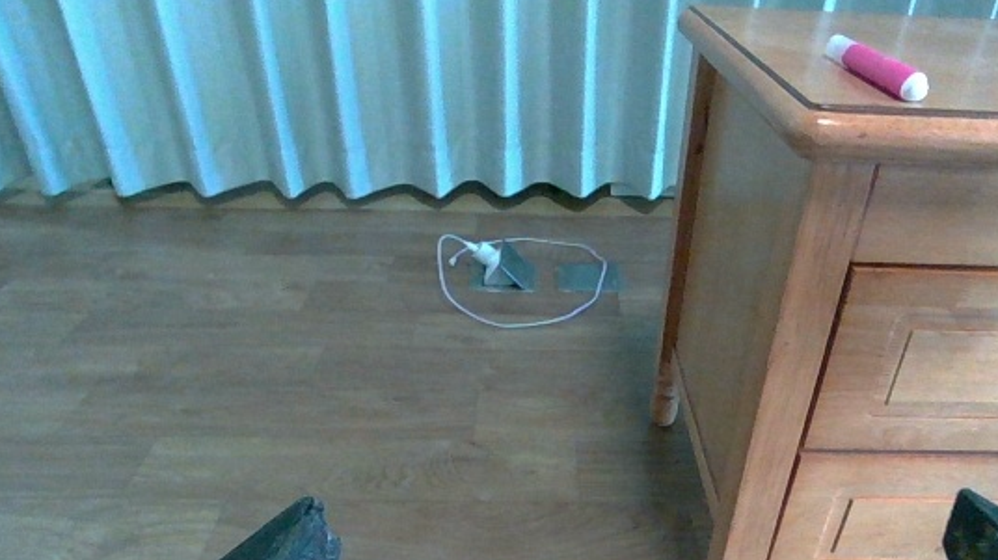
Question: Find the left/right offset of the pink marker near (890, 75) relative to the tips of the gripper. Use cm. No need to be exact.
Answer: right 18 centimetres

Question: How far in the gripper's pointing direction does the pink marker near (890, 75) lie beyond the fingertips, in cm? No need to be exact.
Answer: about 37 centimetres

